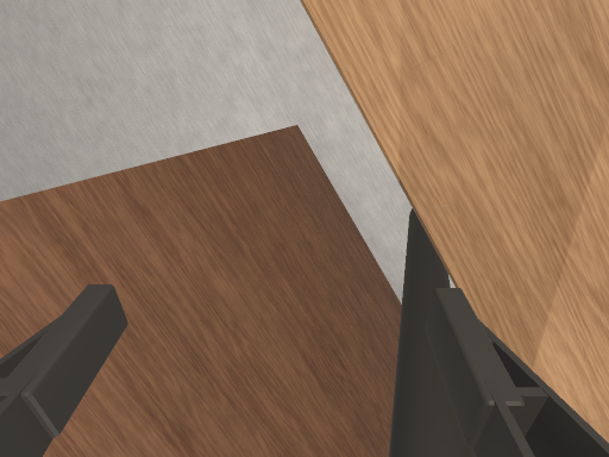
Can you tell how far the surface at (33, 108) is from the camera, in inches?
56in.

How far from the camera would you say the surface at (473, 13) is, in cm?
16cm.

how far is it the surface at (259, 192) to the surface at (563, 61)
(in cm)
61cm.

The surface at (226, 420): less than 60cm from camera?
Yes.

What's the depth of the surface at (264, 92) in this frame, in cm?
111cm.

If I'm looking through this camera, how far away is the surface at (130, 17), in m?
1.15m.

